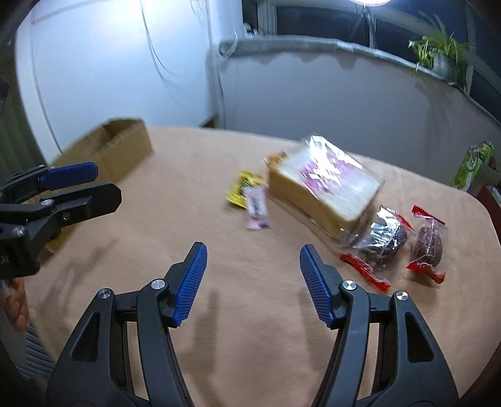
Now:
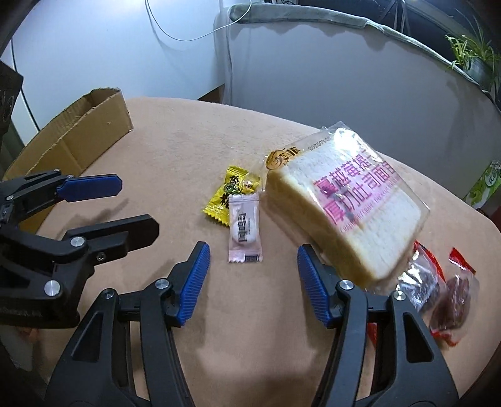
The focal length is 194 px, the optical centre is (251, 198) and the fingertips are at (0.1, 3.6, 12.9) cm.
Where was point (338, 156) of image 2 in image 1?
[312, 154]
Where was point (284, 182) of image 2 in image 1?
[278, 174]
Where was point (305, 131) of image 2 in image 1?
[292, 144]
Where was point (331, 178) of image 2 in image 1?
[309, 167]
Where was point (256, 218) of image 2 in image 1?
[264, 201]
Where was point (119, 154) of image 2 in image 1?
[146, 171]
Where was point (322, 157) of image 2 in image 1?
[302, 156]
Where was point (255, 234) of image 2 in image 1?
[265, 210]
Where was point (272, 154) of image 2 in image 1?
[270, 158]
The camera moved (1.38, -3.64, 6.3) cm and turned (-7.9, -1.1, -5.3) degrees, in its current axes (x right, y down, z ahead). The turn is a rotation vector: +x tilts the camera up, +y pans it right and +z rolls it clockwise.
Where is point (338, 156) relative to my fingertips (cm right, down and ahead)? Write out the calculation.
Same point in image 1: (312, 154)
Lens distortion: small
With the camera's turn undone = (312, 154) rotated by (7.9, 1.1, 5.3) degrees = (324, 131)
Parallax in y = 131 - 156 = -25 px
Pixels from centre = 131 - 198 = -67 px
Depth = (focal length × move down - pixels from centre × move ahead) / parallax = (194 × (-3.64) - (-67) × 6.3) / (-25) = (-706.16 - (-422.1)) / (-25) = -284.06 / (-25) = 11.4 cm
Right of the camera ≈ 5.6 cm
Down from the camera ≈ -2.7 cm
From the fingertips = (right, down, depth) - fingertips = (5.6, -2.7, 11.4) - (0.1, 3.6, 12.9) = (5.5, -6.3, -1.5) cm
Between the fingers? no
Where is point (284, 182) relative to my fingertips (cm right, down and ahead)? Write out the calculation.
Same point in image 1: (278, 174)
Lens distortion: small
With the camera's turn undone = (278, 174) rotated by (7.9, 1.1, 5.3) degrees = (286, 149)
Parallax in y = 149 - 182 = -33 px
Pixels from centre = 149 - 198 = -49 px
Depth = (focal length × move down - pixels from centre × move ahead) / parallax = (194 × (-3.64) - (-49) × 6.3) / (-33) = (-706.16 - (-308.7)) / (-33) = -397.46 / (-33) = 12.0 cm
Right of the camera = (x - centre x) × depth / focal length = (284 - 251) × 12.0 / 194 = 2.0 cm
Down from the camera = (y - centre y) × depth / focal length = (182 - 198) × 12.0 / 194 = -1.0 cm
From the fingertips = (right, down, depth) - fingertips = (2.0, -1.0, 12.0) - (0.1, 3.6, 12.9) = (1.9, -4.6, -0.9) cm
Between the fingers? no
